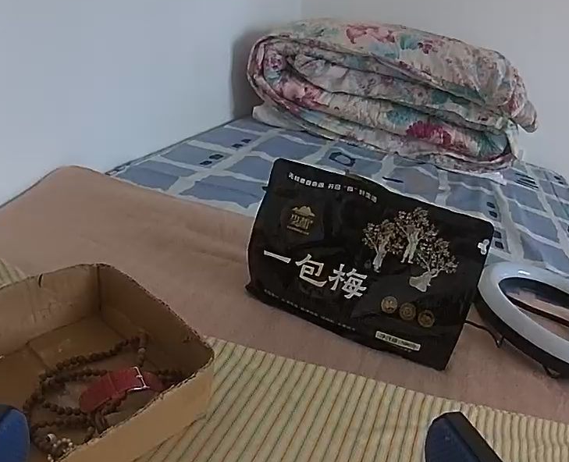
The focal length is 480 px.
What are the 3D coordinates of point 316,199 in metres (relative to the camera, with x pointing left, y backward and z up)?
(-0.033, -0.486, 0.032)

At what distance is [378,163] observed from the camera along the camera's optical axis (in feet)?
3.612

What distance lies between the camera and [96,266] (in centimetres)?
41.2

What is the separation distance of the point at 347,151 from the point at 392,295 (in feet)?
2.423

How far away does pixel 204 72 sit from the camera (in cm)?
109.4

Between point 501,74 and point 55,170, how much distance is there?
979 millimetres

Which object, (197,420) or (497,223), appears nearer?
(197,420)

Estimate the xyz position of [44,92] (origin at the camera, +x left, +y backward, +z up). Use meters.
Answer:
(0.356, -0.645, 0.218)

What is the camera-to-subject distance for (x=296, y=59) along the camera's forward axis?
117.4 centimetres

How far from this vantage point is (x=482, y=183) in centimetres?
112.0

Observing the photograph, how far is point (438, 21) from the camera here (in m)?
1.451

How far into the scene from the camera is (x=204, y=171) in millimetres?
892

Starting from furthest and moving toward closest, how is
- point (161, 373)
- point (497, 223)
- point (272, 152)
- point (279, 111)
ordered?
point (279, 111), point (272, 152), point (497, 223), point (161, 373)

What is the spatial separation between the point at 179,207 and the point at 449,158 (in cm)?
76.3

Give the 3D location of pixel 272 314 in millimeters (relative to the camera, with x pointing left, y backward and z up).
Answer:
(12, -495, -87)

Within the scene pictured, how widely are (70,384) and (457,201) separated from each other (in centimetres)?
84.0

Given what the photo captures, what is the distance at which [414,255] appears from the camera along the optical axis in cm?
45.3

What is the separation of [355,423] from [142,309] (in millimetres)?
204

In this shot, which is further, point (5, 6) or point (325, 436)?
point (5, 6)

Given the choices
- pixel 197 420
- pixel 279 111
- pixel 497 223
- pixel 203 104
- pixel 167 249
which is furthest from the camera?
pixel 279 111

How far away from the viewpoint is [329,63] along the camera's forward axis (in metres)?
1.164

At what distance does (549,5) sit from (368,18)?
634mm

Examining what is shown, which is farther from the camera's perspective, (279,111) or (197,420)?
(279,111)
